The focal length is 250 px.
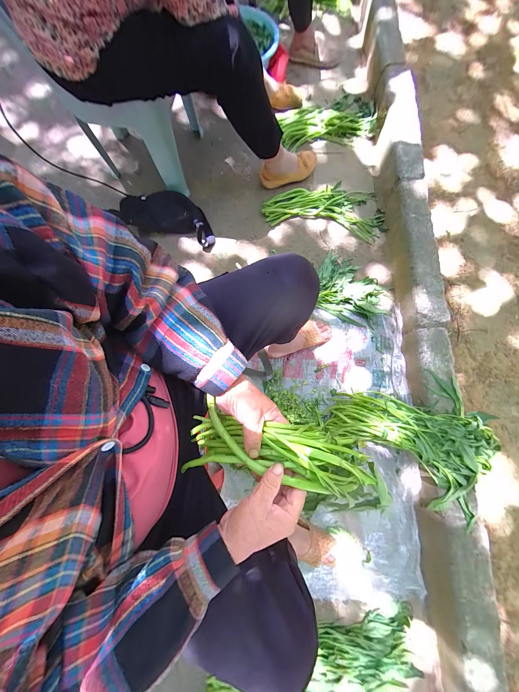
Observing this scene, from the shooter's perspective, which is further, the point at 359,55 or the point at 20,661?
the point at 359,55

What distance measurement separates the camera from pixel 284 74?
3.546 ft

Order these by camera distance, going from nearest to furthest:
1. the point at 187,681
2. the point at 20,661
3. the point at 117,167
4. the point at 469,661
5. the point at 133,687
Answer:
1. the point at 20,661
2. the point at 133,687
3. the point at 469,661
4. the point at 187,681
5. the point at 117,167

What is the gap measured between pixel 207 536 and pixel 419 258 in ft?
2.991

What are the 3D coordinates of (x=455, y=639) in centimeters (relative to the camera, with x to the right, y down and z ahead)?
(49.2, 73.5, 61.8)

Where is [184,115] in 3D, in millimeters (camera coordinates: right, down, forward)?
(-318, -976, 1043)

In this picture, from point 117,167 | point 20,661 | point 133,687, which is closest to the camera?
point 20,661

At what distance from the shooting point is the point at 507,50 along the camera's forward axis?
1104 millimetres

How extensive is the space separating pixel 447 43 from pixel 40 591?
84.76 inches

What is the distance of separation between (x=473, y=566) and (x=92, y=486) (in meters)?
0.875

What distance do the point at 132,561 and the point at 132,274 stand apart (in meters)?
0.327

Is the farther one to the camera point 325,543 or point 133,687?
point 325,543

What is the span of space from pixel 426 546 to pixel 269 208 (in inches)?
48.06

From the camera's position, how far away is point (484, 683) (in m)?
0.577

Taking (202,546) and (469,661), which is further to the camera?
(469,661)

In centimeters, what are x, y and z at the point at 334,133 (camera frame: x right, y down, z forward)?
(30.5, -86.9, 100.6)

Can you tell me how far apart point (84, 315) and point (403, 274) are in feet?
2.970

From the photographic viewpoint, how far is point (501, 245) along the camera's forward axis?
92.7 centimetres

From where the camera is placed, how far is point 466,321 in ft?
2.798

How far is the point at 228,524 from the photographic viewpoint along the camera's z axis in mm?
279

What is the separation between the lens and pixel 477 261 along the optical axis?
910mm

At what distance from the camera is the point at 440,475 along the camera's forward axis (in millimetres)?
656

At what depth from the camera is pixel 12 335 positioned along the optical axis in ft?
0.525
